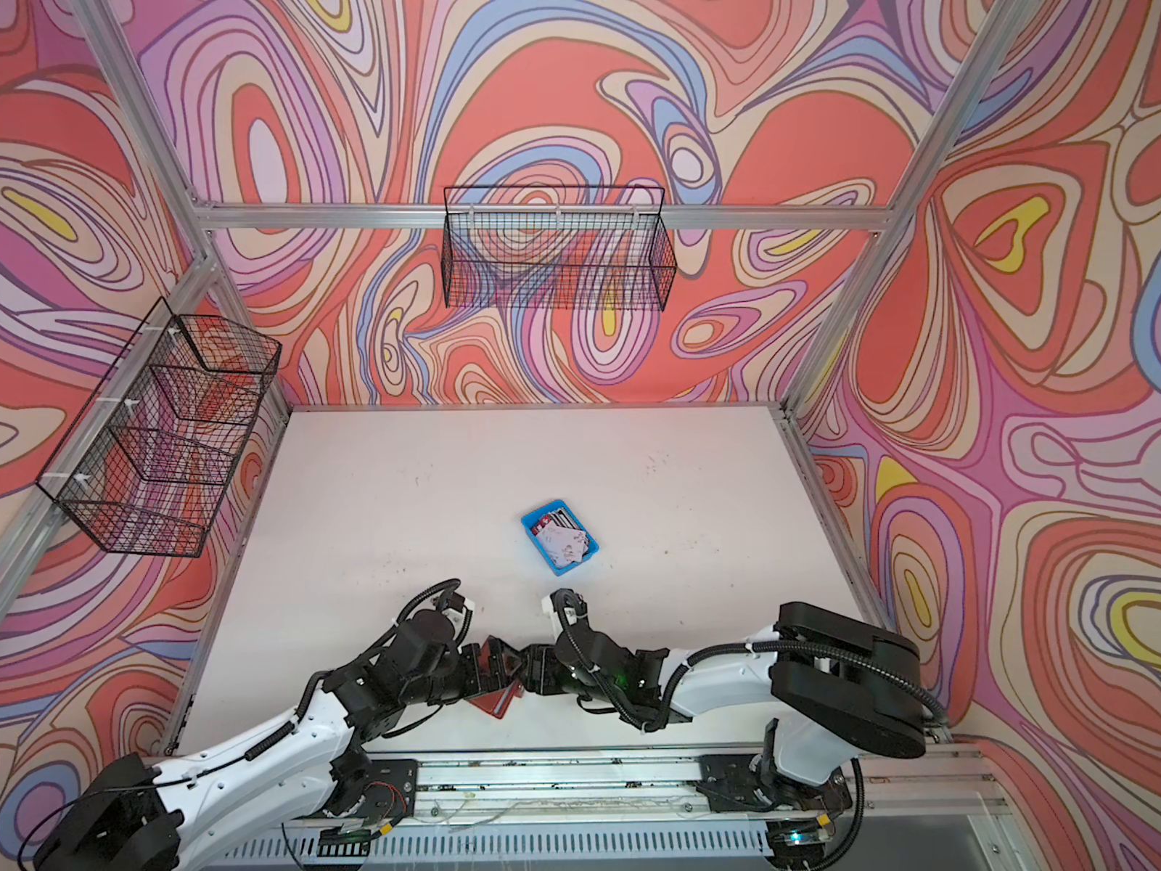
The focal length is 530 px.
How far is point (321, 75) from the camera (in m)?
0.793
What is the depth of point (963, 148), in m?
0.813
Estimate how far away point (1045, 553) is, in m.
0.670
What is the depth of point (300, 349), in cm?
115.8
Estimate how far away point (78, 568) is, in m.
0.683
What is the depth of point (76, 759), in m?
0.669
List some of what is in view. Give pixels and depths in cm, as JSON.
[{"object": "blue plastic tray", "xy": [529, 522], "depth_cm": 100.7}, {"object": "stack of cards in tray", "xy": [558, 522], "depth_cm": 99.2}, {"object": "white VIP card", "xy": [567, 546], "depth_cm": 95.5}, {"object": "aluminium base rail", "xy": [498, 811], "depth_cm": 73.4}]
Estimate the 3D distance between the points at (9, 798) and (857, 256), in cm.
147.7
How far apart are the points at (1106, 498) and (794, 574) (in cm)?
43.6
